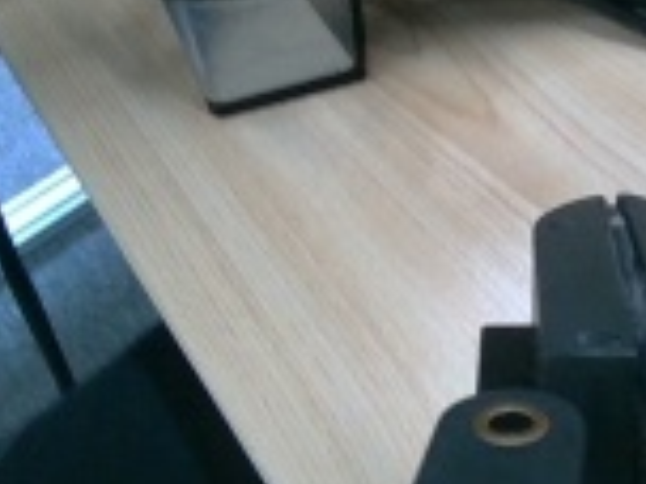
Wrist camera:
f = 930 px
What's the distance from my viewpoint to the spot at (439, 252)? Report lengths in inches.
About 8.9 inches.

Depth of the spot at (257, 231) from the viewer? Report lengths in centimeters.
25.1 centimeters.

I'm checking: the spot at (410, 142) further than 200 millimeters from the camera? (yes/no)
Yes.

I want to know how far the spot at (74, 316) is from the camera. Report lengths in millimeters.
About 1099 millimeters from the camera.

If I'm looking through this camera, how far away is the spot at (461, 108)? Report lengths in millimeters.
About 253 millimeters from the camera.

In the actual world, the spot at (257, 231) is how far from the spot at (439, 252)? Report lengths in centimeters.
My estimate is 5.2 centimeters.

